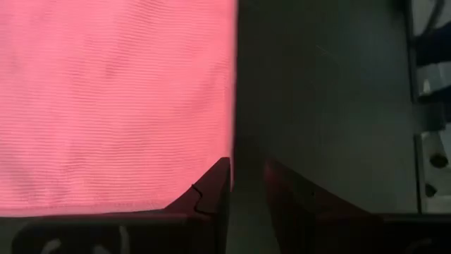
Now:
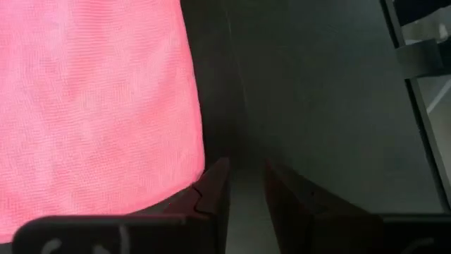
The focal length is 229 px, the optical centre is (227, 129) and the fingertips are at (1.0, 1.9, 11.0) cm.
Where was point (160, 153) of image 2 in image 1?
[183, 157]
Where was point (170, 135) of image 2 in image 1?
[199, 140]
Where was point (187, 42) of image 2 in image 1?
[233, 49]
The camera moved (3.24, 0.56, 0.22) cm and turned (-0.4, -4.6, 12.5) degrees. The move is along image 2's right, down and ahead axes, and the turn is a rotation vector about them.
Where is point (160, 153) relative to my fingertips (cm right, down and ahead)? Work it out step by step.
Same point in image 1: (183, 157)
Lens distortion: small
With the camera's turn undone = (183, 157) rotated by (0.4, 4.6, -12.5) degrees = (209, 162)
Shift in x = 209 − 160 = 49 px
Pixels from centre = 209 − 227 = -18 px
Depth = (focal length × move right − pixels from centre × move ahead) ÷ shift = (229 × 3.24 − (-18) × 0.22) ÷ 49 = (741.96 − (-3.96)) ÷ 49 = 745.92 ÷ 49 = 15.2 cm
Right of the camera = (x − centre x) × depth ÷ focal length = (160 − 227) × 15.2 ÷ 229 = -4.4 cm
Down from the camera = (y − centre y) × depth ÷ focal length = (153 − 129) × 15.2 ÷ 229 = 1.6 cm
Offset = (right, down, depth) − fingertips = (-4.4, 1.6, 15.2) − (1.0, 1.9, 11.0) = (-5.4, -0.3, 4.2) cm
Between the fingers? no
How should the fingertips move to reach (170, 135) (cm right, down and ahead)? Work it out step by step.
Same point in image 1: (199, 140)
Lens distortion: small
With the camera's turn undone = (199, 140) rotated by (0.4, 4.6, -12.5) degrees = (220, 142)
Shift in x = 220 − 170 = 50 px
Pixels from centre = 220 − 227 = -7 px
Depth = (focal length × move right − pixels from centre × move ahead) ÷ shift = (229 × 3.24 − (-7) × 0.22) ÷ 50 = (741.96 − (-1.54)) ÷ 50 = 743.5 ÷ 50 = 14.9 cm
Right of the camera = (x − centre x) × depth ÷ focal length = (170 − 227) × 14.9 ÷ 229 = -3.7 cm
Down from the camera = (y − centre y) × depth ÷ focal length = (135 − 129) × 14.9 ÷ 229 = 0.4 cm
Offset = (right, down, depth) − fingertips = (-3.7, 0.4, 14.9) − (1.0, 1.9, 11.0) = (-4.7, -1.5, 3.9) cm
Between the fingers? no
